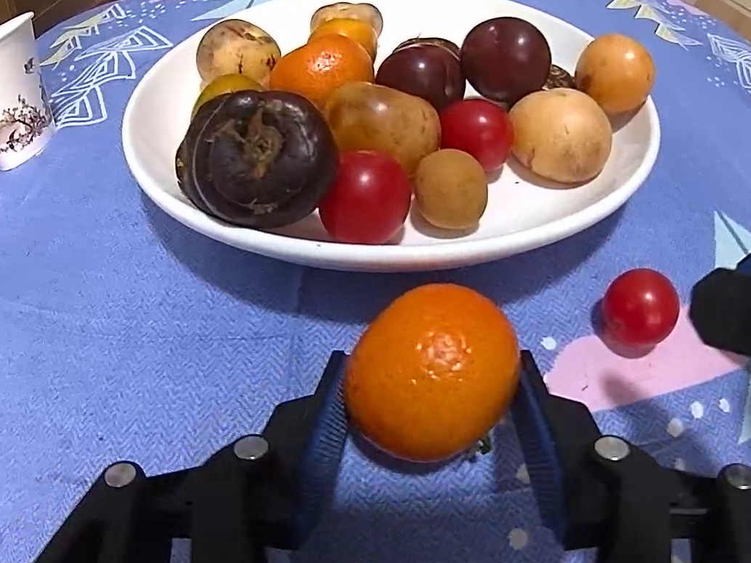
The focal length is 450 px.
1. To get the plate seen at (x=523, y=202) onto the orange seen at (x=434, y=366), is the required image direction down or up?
Down
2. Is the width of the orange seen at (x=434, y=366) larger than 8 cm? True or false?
False
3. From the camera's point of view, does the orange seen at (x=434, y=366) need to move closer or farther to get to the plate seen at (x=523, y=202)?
Farther
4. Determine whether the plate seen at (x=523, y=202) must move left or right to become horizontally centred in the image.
Left
